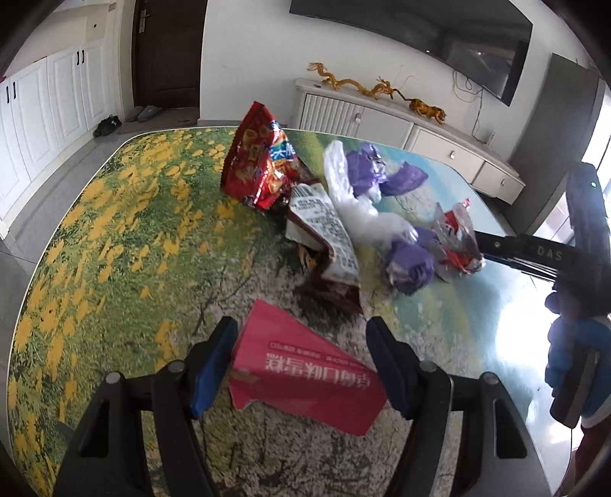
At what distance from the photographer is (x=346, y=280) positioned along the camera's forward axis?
5.28 inches

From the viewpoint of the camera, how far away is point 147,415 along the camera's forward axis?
0.082 m

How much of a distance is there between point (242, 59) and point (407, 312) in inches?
57.31

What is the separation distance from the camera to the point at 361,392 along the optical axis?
9.1 centimetres

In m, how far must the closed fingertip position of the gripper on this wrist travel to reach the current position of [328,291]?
0.022

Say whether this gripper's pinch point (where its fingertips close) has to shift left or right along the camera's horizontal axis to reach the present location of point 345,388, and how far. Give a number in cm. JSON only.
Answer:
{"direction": "right", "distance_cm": 1.9}

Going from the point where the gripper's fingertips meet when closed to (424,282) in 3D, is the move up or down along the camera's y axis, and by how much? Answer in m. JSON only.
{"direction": "up", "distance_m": 0.019}

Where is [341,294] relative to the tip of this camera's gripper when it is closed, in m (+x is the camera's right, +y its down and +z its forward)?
(0.023, -0.013, 0.008)

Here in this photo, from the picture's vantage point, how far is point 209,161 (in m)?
0.228

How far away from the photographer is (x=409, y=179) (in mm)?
215

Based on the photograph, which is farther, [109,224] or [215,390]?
[109,224]

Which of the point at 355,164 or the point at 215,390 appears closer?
the point at 215,390

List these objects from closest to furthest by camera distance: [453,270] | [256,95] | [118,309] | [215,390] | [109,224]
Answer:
[215,390], [118,309], [109,224], [453,270], [256,95]

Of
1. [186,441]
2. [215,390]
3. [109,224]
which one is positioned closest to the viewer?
[186,441]

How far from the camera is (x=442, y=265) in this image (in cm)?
17.6

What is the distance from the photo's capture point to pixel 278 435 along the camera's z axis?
0.092 meters

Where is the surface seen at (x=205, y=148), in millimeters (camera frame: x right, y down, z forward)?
(-119, -134, 248)

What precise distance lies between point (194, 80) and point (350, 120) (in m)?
1.449

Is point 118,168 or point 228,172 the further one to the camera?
point 118,168

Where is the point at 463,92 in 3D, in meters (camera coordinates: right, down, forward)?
(1.074, -1.103, 0.983)

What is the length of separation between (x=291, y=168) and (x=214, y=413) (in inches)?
7.04

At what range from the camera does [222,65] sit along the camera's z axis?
0.954 metres

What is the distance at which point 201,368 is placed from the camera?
2.81 inches

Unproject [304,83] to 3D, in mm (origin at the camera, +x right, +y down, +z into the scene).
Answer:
(12, -864, 929)

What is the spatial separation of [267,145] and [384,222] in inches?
3.91

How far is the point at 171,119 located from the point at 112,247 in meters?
1.897

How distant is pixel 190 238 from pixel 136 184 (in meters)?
0.113
